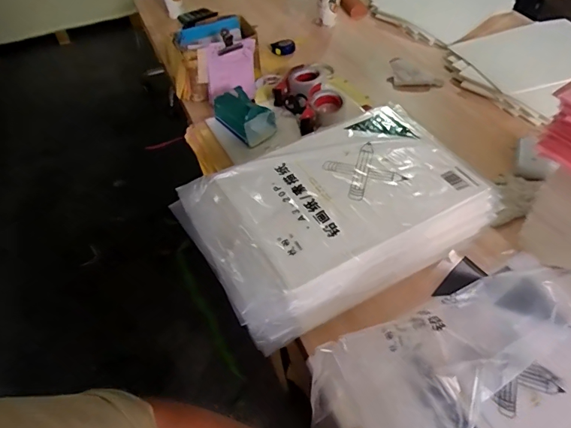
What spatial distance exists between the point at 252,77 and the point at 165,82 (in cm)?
119.9

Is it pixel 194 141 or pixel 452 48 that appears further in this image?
pixel 452 48

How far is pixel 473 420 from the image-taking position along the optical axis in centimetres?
66.6

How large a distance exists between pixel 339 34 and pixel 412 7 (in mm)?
327

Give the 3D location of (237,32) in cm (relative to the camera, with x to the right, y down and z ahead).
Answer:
(-13.3, -50.0, 119.9)

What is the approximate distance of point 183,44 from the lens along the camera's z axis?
3.671 feet

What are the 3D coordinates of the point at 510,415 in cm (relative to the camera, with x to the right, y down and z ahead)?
(34.9, 31.4, 68.2)

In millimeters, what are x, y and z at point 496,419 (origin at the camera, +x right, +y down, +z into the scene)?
(326, 318, 678)

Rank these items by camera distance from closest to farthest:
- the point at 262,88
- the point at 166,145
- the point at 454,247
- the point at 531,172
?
1. the point at 454,247
2. the point at 531,172
3. the point at 262,88
4. the point at 166,145

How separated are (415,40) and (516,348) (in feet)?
3.36

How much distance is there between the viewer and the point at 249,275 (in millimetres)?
656

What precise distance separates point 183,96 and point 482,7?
1.05 metres

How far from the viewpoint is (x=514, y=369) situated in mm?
671

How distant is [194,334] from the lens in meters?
1.50

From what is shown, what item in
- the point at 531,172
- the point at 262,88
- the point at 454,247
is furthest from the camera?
the point at 262,88

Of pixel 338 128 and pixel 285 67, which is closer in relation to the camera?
pixel 338 128

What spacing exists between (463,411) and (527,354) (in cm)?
12.8

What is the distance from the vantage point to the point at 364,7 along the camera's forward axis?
4.813 ft

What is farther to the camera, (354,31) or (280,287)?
(354,31)

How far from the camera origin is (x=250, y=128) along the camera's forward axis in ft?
3.37

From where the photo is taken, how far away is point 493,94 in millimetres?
1151

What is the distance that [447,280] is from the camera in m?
0.83

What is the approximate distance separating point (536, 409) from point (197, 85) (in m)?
1.02
